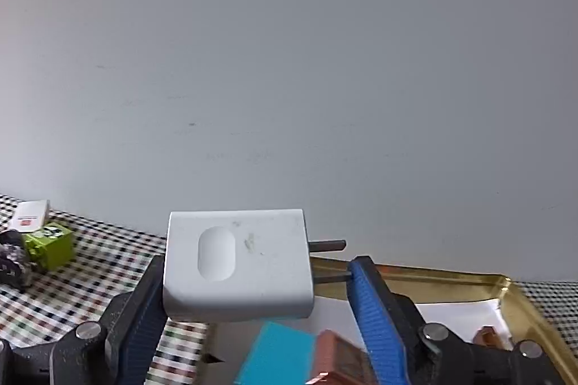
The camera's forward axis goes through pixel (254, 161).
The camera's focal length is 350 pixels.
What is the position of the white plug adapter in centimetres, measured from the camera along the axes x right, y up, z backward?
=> [-0.6, -3.0, -10.3]
